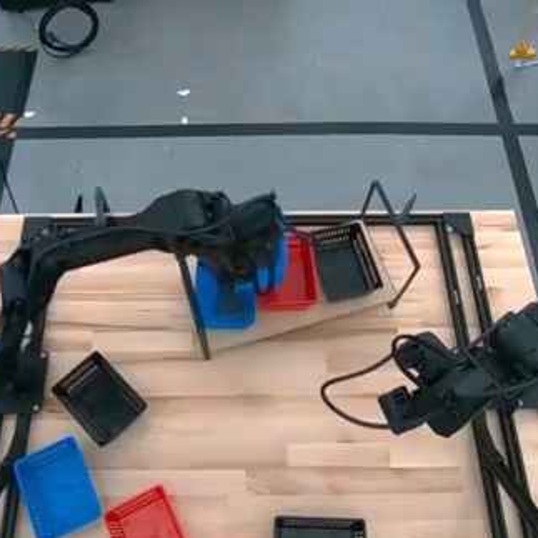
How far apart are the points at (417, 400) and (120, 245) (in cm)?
44.1
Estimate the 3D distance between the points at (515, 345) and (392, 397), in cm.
16.8
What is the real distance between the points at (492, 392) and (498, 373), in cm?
2.4
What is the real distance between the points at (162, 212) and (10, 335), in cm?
32.8
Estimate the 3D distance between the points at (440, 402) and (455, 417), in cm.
2.2
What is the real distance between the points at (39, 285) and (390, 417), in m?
0.488
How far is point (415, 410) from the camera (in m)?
0.699
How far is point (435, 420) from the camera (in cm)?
61.9
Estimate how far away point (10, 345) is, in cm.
83.9
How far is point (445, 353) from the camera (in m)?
0.727
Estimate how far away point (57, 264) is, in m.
0.669
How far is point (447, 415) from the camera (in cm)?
60.3
